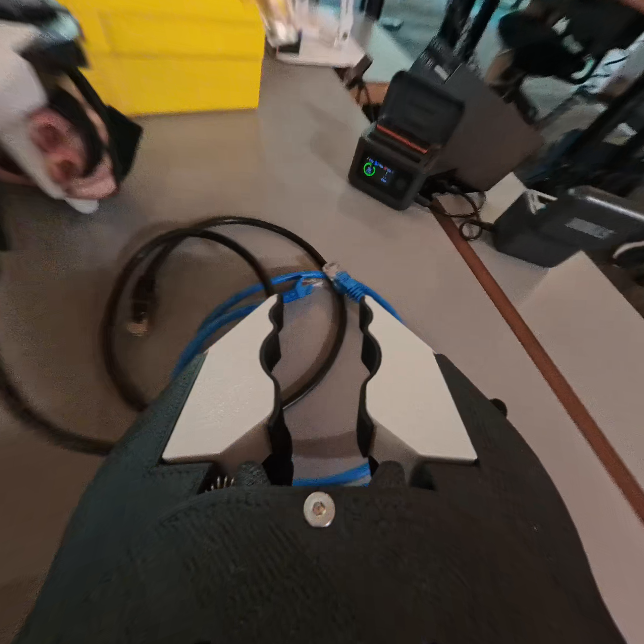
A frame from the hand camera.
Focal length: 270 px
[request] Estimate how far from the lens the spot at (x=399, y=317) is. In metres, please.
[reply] The camera is separated from the spot at (x=399, y=317) by 0.226 metres.
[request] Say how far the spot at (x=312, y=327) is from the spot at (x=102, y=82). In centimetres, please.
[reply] The Euclidean distance from the spot at (x=312, y=327) to the spot at (x=102, y=82) measures 29.5 centimetres.
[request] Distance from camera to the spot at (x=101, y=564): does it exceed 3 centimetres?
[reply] Yes.
